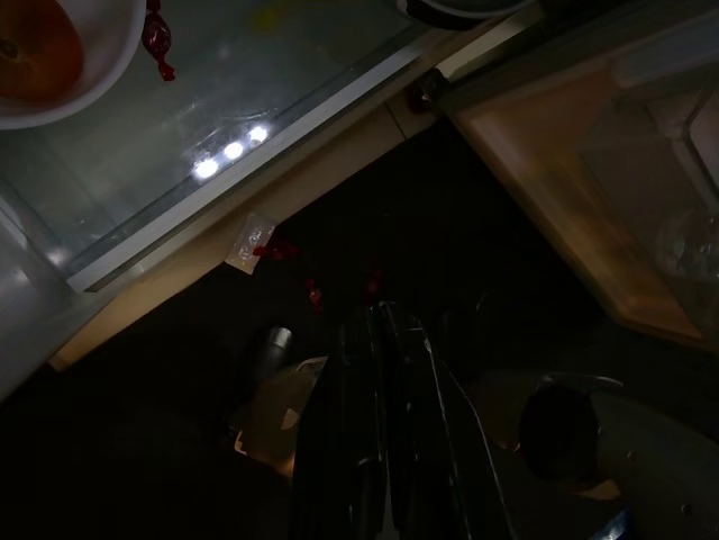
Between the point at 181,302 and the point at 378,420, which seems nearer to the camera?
the point at 378,420

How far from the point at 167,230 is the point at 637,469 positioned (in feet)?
1.054

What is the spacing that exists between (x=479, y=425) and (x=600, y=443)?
1.017ft

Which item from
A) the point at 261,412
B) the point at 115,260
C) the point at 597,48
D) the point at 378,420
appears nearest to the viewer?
the point at 378,420

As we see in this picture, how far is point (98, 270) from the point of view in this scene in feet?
0.754

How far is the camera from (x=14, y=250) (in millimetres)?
221

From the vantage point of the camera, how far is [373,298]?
2.401 feet

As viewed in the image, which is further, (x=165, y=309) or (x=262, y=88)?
(x=165, y=309)

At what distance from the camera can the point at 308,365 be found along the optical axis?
55.7 cm

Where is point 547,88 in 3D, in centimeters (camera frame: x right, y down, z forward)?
(15.5, -15.2, 38.4)

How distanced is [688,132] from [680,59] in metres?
0.061

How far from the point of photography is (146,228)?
0.778ft

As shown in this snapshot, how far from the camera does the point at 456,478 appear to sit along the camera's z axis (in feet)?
0.205

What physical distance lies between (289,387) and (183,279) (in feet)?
0.785

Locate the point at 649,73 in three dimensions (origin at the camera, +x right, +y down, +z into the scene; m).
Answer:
(0.181, -0.123, 0.288)

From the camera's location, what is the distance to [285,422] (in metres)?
0.446

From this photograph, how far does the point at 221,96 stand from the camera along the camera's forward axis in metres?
0.405
